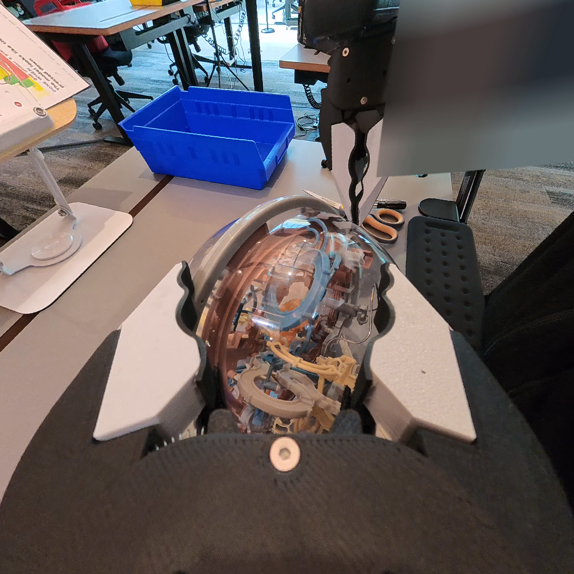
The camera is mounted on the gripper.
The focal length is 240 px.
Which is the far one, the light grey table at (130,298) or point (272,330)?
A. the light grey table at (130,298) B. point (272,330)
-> A.
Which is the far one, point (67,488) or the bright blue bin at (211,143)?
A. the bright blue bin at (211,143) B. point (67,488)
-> A.
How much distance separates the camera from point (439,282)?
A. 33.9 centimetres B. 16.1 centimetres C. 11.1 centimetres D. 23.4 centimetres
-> A.
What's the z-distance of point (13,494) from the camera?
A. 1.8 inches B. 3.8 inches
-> A.
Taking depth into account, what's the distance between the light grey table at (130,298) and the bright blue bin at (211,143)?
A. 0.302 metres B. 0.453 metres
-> A.
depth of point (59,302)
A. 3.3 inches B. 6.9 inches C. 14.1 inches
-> C.
